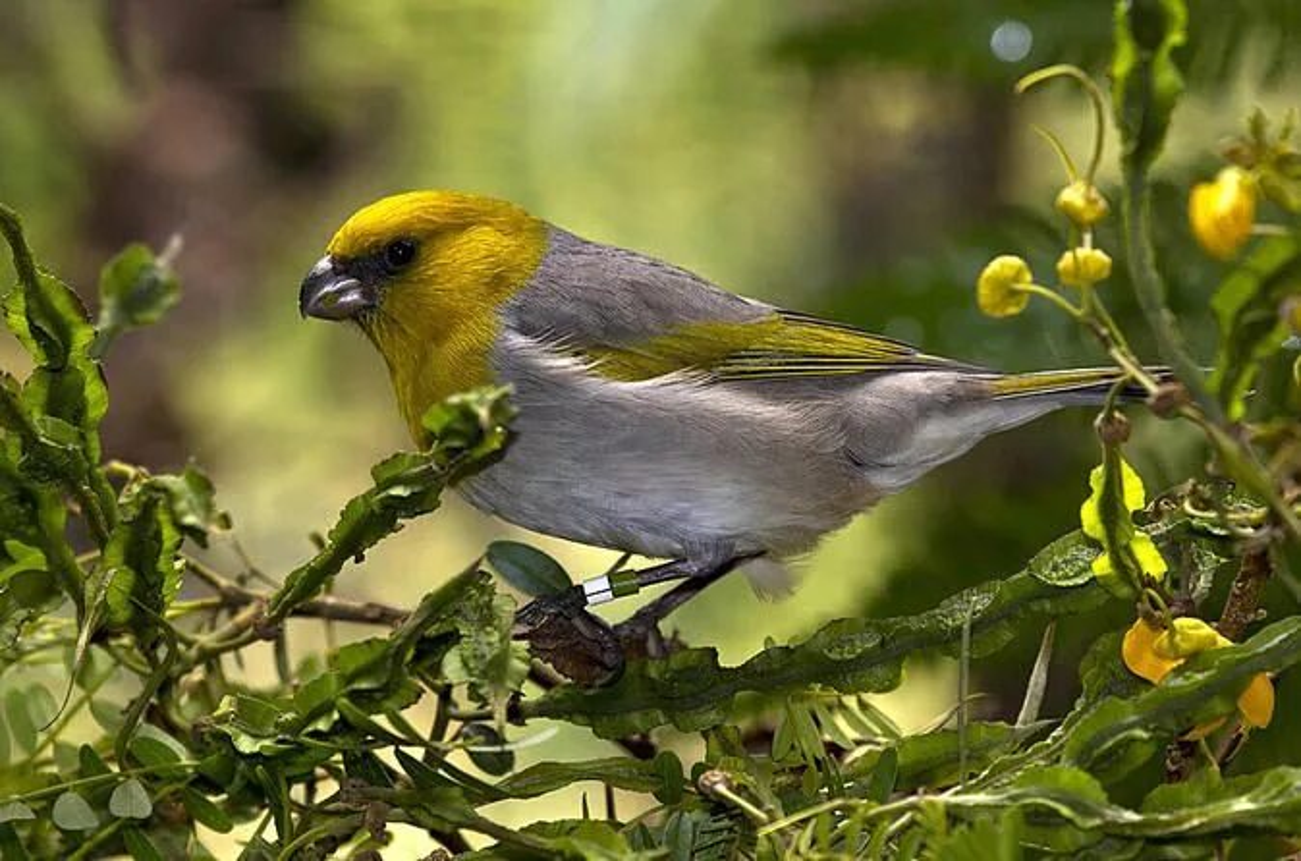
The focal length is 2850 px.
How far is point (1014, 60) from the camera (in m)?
0.619
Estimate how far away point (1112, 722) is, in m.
0.378
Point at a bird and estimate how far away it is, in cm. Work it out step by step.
Pixel: (653, 388)
Edge pixels: (300, 290), (1099, 400)
Apparent size = √((1099 − 300)² + (400 − 290)²) = 807 px
Physical size ≈ 16.5 cm
Depth = focal length × physical size / apparent size = 2850 × 16.5 / 807 = 58.3 cm
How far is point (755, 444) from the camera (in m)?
0.571
